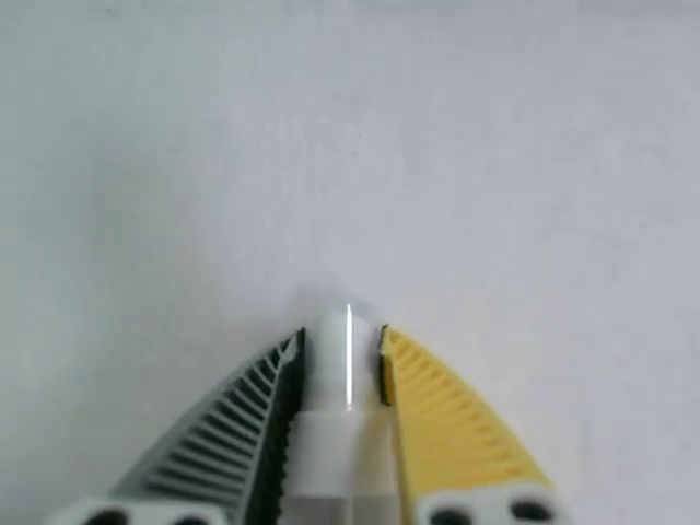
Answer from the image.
What's the range from the camera to the point at (525, 234)? (in metres)
0.137 meters.
Find the distance between the point at (525, 234) and the point at (416, 76). (in metres)
0.056 meters.
From the camera, how far is the point at (598, 140)? (in metres)
0.136 meters.
the depth at the point at (617, 498)? (in metres)
0.122 meters.
Roughly how far is the point at (286, 317) from the point at (464, 326) in the actual scene? (in metres)
0.049 meters.
Checking: how far is the point at (432, 138) from my camera right now? (in metres)
0.143 meters.
